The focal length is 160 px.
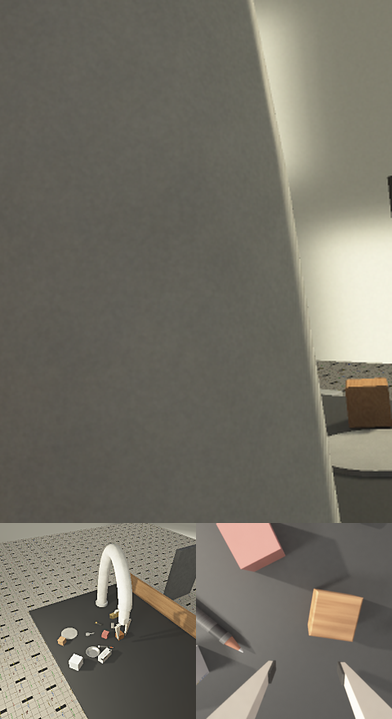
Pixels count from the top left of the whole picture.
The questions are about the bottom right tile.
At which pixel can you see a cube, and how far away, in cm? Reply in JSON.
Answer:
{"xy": [252, 544], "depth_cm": 11.9}

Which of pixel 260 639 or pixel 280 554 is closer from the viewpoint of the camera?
pixel 280 554

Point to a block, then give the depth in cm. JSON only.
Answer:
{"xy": [334, 615], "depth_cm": 12.5}

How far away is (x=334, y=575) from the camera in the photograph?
153 mm

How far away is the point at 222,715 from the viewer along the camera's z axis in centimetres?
7.4

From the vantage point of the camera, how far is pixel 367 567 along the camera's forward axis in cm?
14.9

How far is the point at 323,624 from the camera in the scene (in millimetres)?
127

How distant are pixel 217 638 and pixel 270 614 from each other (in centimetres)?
5.6

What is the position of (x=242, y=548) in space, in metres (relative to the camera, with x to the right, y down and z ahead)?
(-0.038, -0.054, 0.120)

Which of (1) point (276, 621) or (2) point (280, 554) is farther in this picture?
(1) point (276, 621)

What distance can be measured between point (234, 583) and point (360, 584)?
124 mm

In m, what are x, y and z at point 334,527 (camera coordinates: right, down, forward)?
(0.037, -0.086, 0.143)

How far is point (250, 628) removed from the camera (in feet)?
0.56

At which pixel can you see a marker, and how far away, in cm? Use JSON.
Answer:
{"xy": [205, 621], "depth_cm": 16.0}

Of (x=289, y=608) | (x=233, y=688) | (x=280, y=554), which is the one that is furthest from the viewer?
(x=233, y=688)

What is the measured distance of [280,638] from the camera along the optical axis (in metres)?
0.17

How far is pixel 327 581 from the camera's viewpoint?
0.508 ft

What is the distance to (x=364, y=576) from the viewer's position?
15.1cm

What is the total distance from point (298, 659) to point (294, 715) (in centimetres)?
7.6

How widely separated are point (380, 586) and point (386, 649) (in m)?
0.07
